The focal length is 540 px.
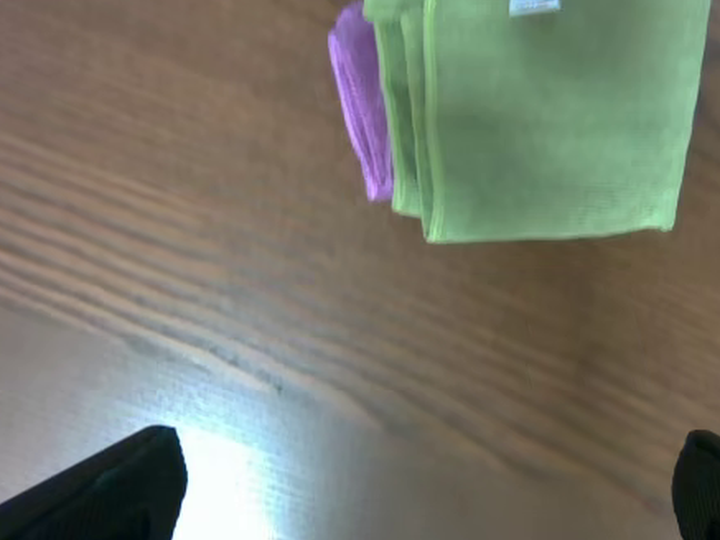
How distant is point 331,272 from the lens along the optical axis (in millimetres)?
283

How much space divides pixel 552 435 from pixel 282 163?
0.683 ft

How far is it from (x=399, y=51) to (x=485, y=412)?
18.9 cm

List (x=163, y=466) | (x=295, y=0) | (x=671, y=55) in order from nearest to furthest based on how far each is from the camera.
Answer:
(x=163, y=466), (x=671, y=55), (x=295, y=0)

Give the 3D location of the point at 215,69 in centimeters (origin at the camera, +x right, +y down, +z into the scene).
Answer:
(-7.2, -10.1, 27.8)

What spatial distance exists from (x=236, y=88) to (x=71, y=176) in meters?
0.09

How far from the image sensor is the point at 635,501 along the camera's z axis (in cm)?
29.2

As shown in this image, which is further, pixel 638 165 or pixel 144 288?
pixel 144 288

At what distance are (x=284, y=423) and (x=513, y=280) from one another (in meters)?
0.14

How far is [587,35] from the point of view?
22.4 centimetres

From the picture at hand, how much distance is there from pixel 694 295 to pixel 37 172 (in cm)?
35.5

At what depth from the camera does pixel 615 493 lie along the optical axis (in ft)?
0.96

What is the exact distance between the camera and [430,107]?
0.23 metres

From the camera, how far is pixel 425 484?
11.34 inches

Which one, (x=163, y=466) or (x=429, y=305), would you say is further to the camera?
(x=429, y=305)

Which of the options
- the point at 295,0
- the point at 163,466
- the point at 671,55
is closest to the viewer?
the point at 163,466

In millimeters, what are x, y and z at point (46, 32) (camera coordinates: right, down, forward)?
(-151, -116, 276)

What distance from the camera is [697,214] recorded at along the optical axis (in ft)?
0.94

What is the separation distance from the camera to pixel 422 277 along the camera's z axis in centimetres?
28.4

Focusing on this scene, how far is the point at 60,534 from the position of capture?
7.0cm

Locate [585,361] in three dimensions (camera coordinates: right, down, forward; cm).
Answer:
(12.7, 5.1, 28.8)

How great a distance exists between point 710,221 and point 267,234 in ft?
0.82

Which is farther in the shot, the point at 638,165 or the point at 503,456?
the point at 503,456
